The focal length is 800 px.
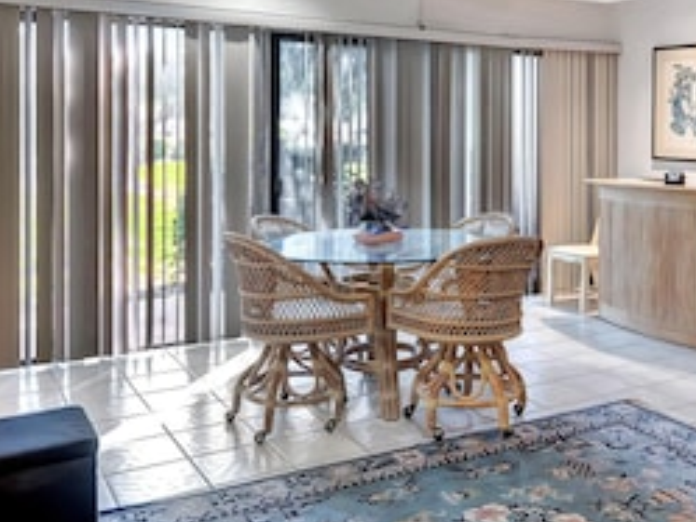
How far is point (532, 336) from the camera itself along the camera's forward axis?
5.46 meters

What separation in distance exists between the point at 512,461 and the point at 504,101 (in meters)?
3.67

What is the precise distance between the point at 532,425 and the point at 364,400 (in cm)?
91

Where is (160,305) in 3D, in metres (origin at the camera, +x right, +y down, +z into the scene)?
(-1.13, 0.24, 5.36)

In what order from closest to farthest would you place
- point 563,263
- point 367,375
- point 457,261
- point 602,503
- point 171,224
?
point 602,503, point 457,261, point 367,375, point 171,224, point 563,263

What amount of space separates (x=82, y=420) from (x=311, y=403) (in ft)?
4.12

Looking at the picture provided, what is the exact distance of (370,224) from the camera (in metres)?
4.34

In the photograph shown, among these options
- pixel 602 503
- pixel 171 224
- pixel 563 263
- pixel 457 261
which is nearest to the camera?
pixel 602 503

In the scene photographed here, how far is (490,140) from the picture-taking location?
6.36 metres

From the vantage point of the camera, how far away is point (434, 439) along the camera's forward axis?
370 cm

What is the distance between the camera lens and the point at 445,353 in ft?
12.5

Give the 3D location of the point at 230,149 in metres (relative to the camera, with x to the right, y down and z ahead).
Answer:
(-0.74, -0.75, 5.37)

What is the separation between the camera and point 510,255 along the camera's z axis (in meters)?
3.55

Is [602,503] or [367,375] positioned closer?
[602,503]

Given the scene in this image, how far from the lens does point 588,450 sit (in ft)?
11.4

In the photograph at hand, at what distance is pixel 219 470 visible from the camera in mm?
3501

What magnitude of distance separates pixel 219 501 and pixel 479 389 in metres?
1.61

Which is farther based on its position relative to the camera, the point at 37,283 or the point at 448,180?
the point at 448,180

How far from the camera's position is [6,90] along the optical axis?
4764 millimetres

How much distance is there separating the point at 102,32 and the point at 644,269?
3.78 meters

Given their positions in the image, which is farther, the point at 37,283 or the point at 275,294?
the point at 37,283

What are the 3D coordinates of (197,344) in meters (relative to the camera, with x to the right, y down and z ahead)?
(-0.92, 0.50, 5.45)

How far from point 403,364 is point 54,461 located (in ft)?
6.07
